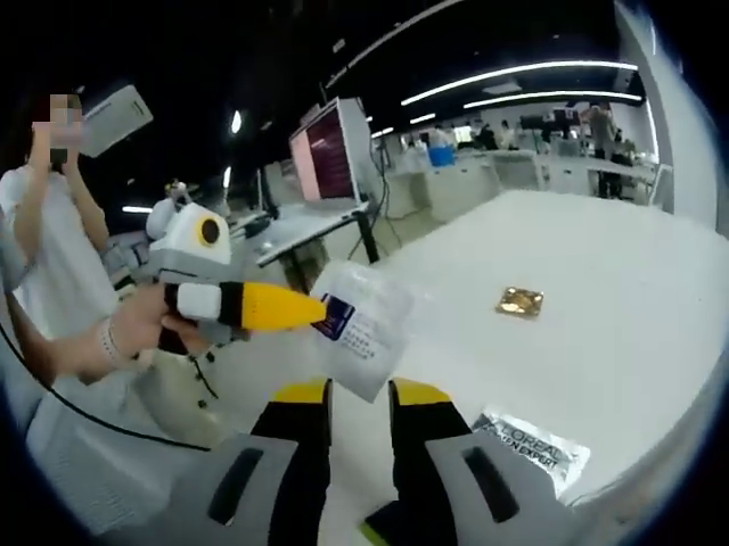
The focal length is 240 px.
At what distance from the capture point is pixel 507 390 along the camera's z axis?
0.184 metres

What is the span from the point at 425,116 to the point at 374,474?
5.447 meters

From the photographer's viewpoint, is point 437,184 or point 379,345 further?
point 437,184

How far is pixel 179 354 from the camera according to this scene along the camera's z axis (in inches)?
6.83

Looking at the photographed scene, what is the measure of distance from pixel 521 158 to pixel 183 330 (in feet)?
6.560

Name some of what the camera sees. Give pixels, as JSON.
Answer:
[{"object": "clear plastic pouch", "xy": [363, 330]}]

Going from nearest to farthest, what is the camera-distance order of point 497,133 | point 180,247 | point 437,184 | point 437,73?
point 180,247, point 437,184, point 437,73, point 497,133

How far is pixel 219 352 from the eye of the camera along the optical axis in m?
0.399

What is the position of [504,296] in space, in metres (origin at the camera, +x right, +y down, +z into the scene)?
(0.211, 0.033, 0.312)

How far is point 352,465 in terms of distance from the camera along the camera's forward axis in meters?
0.167

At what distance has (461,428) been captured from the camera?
64mm

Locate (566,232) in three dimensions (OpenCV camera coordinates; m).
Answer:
(0.478, -0.097, 0.405)

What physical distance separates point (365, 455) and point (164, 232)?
26.9 cm

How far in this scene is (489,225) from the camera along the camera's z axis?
0.570m

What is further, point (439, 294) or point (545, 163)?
point (545, 163)

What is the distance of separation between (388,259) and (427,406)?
0.483 meters

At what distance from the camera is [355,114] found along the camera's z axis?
3.979 metres

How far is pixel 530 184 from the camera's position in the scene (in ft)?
4.582
